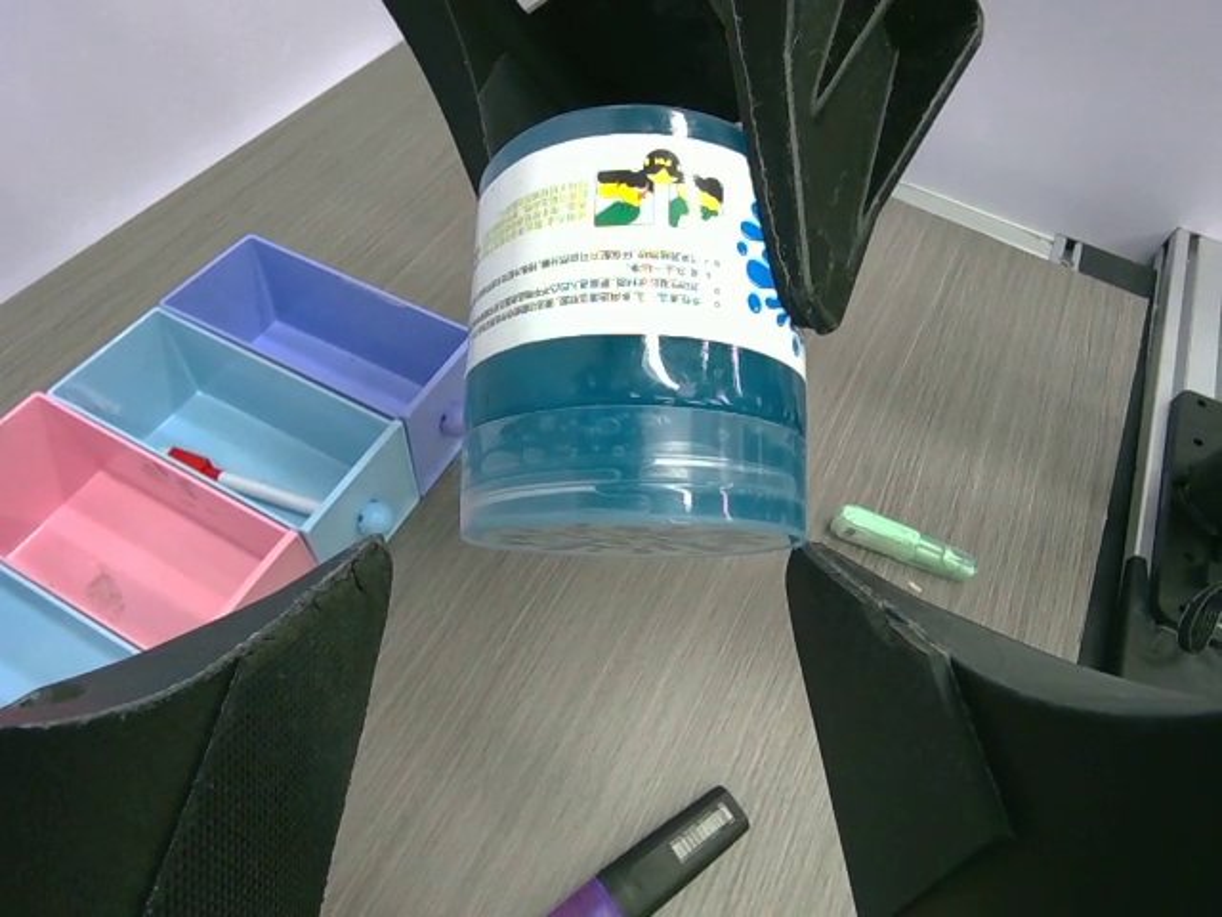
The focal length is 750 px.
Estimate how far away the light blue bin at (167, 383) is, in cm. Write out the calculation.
Actual size ≈ 18.0 cm
Edge pixels: (115, 340), (403, 518)
Apparent size = √((403 - 115)² + (518 - 340)²) = 339 px
Distance from the camera = focal length · actual size / apparent size = 750 · 18.0 / 339 = 39.8 cm
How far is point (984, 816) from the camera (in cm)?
7.8
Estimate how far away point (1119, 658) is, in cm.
42.3
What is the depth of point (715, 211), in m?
0.124
